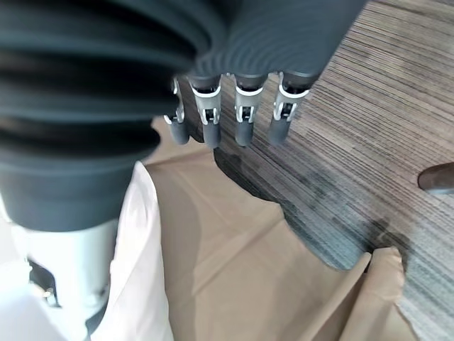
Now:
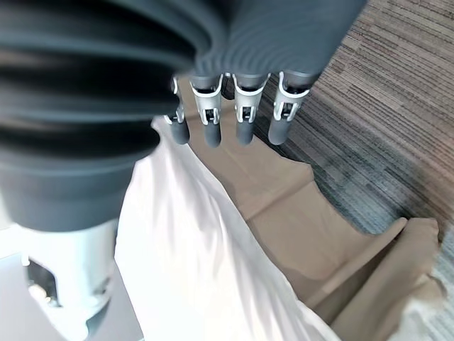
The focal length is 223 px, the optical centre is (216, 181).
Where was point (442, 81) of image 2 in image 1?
[384, 127]
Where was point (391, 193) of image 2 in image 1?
[354, 226]
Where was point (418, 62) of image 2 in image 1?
[362, 111]
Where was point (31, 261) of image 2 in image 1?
on the gripper
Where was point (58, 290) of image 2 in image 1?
on the gripper
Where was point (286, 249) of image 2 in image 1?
[263, 293]
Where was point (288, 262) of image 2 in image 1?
[266, 308]
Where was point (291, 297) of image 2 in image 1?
out of view
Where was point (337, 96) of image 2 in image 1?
[297, 139]
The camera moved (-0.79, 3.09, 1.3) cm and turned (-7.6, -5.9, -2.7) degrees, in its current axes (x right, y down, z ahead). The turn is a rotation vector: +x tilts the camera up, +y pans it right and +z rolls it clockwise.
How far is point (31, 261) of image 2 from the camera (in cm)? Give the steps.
Same point in image 1: it moves with the camera, so can't triangulate
Depth by eye ≈ 8.5 cm
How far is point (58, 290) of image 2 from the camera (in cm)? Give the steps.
Same point in image 1: it moves with the camera, so can't triangulate
Depth by eye ≈ 9.4 cm
